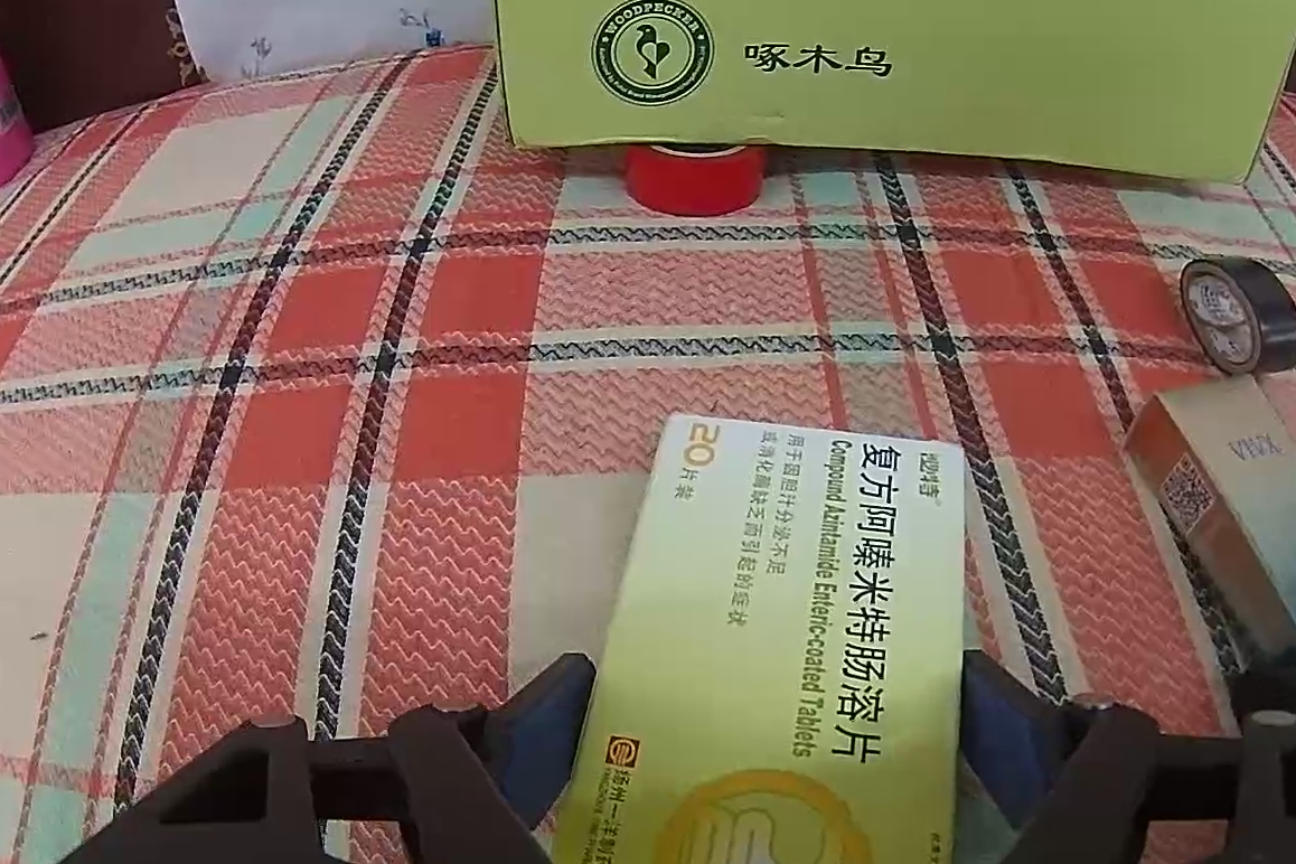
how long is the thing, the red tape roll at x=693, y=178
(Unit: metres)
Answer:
Approx. 0.04 m
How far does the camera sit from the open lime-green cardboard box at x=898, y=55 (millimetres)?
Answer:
Approx. 234 mm
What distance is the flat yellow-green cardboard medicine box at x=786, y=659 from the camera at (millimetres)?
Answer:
Approx. 139 mm
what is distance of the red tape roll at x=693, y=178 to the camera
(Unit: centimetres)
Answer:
Approx. 25 cm
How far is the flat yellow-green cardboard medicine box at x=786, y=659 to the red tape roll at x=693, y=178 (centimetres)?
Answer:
Approx. 17 cm
